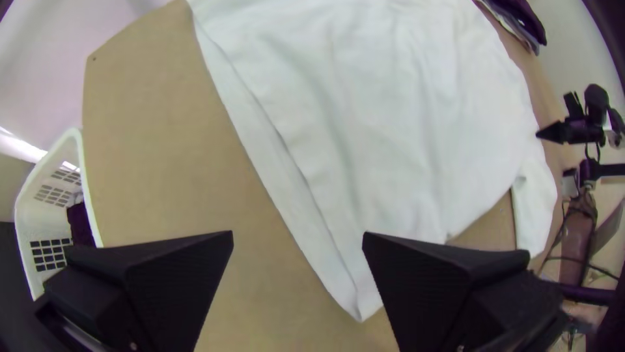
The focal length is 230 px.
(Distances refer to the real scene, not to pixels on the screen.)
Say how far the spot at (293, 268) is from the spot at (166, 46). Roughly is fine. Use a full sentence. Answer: The distance from the spot at (293, 268) to the spot at (166, 46) is 33 centimetres.
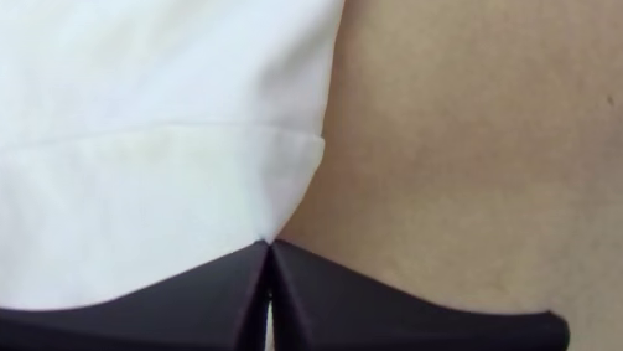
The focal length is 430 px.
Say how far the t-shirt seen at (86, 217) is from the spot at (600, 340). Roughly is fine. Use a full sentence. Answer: The distance from the t-shirt seen at (86, 217) to the spot at (600, 340) is 23 centimetres.
